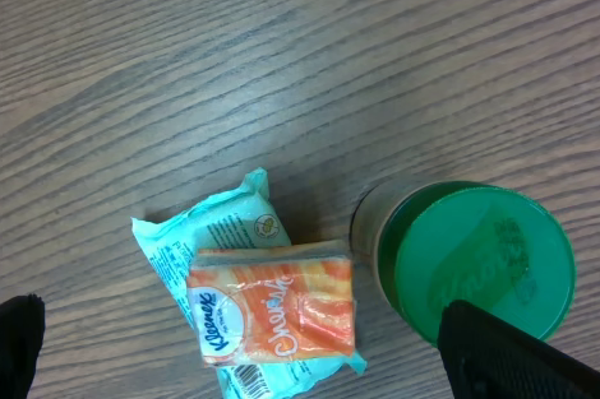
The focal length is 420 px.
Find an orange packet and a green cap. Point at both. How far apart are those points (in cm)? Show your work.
Orange packet: at (268, 295), depth ≈ 18.7 cm
Green cap: at (484, 250), depth ≈ 15.2 cm
Difference across the image ≈ 8.2 cm
Depth difference = 18.7 - 15.2 = 3.5 cm
Straight-line distance = √(difference across the image² + depth difference²) = √(8.2² + 3.5²) = 8.9 cm
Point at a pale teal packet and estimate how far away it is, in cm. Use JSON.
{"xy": [231, 221], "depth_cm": 20.8}
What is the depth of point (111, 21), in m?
0.242
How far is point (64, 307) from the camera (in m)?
0.247
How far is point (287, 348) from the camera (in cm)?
19.2
